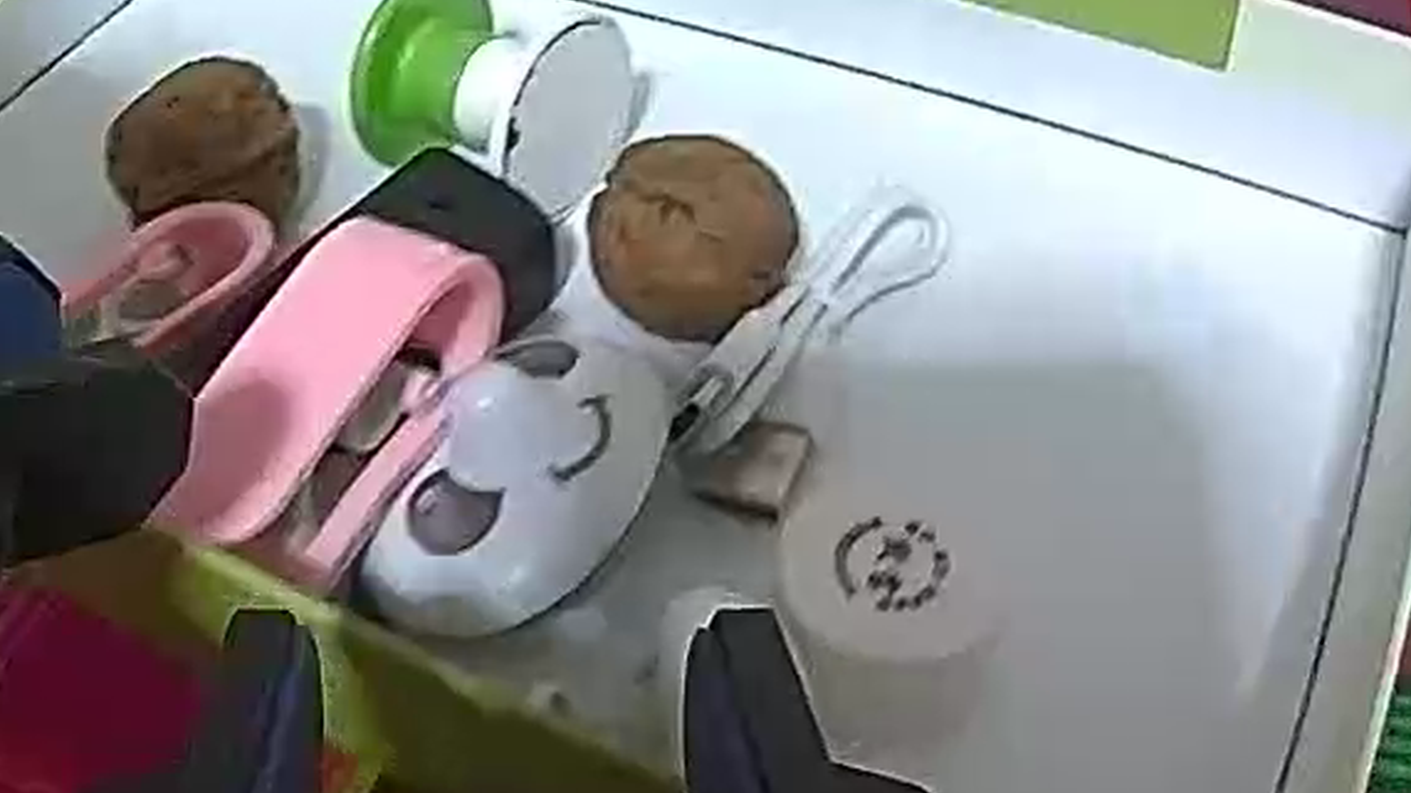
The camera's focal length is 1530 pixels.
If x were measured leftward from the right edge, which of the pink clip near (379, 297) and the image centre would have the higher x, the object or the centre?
the object
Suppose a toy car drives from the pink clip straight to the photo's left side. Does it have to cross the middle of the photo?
no
